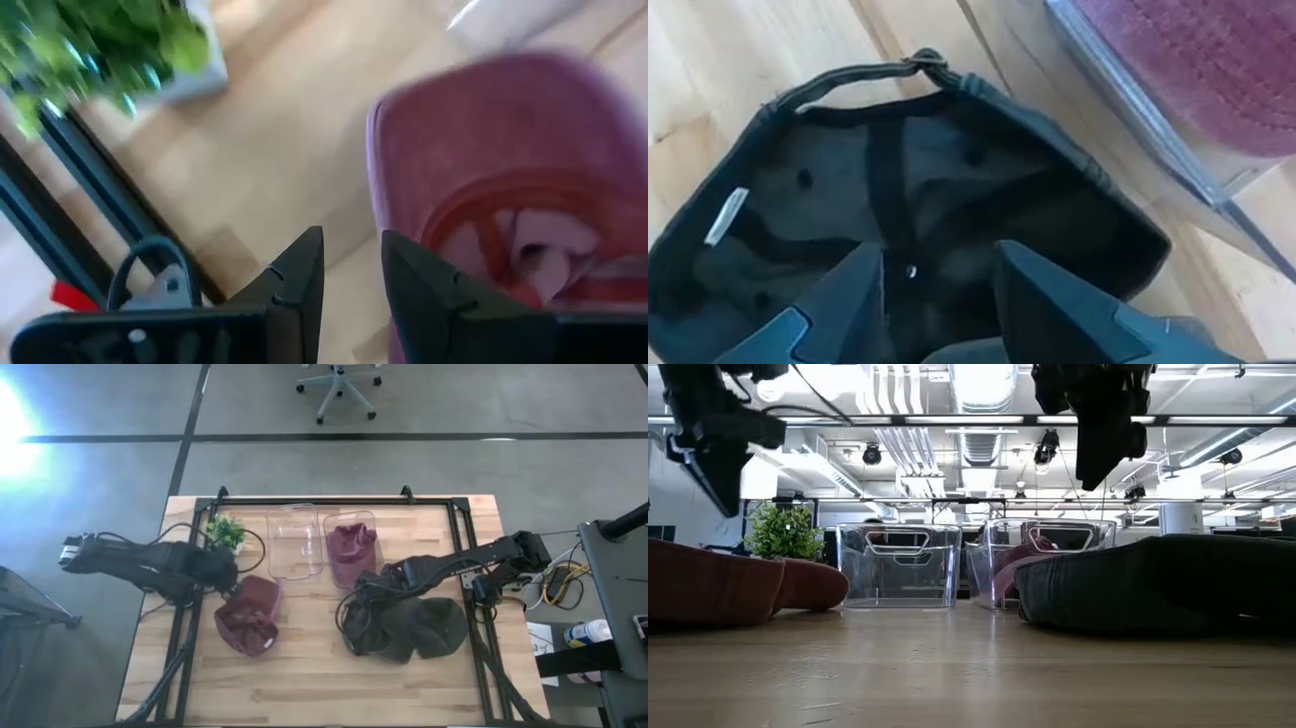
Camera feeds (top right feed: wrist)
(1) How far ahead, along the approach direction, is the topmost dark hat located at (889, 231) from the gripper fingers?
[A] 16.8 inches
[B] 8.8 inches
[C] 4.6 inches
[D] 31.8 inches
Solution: [C] 4.6 inches
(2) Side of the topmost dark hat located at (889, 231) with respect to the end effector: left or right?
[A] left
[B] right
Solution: [A] left
